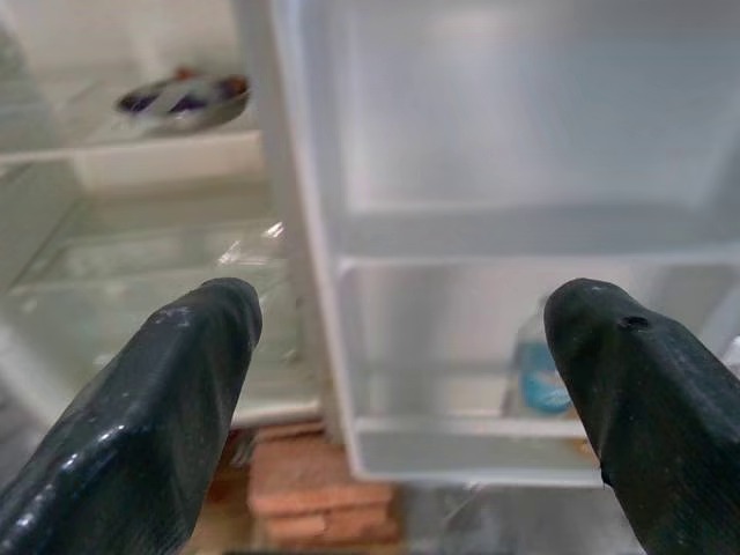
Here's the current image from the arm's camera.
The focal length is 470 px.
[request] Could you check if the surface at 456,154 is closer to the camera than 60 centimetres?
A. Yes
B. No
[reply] A.
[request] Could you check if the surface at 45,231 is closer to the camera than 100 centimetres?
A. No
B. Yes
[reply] B.
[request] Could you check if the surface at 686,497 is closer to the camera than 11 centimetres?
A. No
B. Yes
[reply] B.
